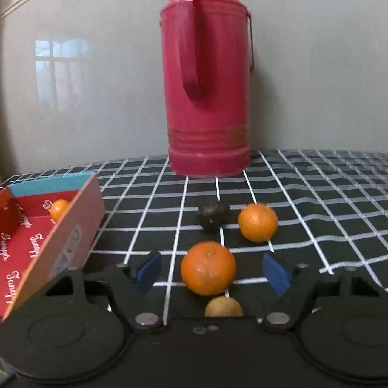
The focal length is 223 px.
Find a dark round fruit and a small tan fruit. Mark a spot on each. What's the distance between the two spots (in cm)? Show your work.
Dark round fruit: pixel (213, 214), depth ≈ 22.5 cm
Small tan fruit: pixel (224, 306), depth ≈ 12.7 cm
Gap in the image plane ≈ 5.3 cm
Depth gap = 22.5 - 12.7 = 9.8 cm
Straight-line distance = √(gap in the image plane² + depth gap²) = √(5.3² + 9.8²) = 11.1 cm
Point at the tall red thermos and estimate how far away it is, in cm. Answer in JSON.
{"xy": [209, 89], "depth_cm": 28.1}
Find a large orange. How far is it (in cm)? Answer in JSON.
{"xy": [209, 267], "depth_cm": 14.7}
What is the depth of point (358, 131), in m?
0.46
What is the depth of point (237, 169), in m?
0.36
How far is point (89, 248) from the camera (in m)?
0.20
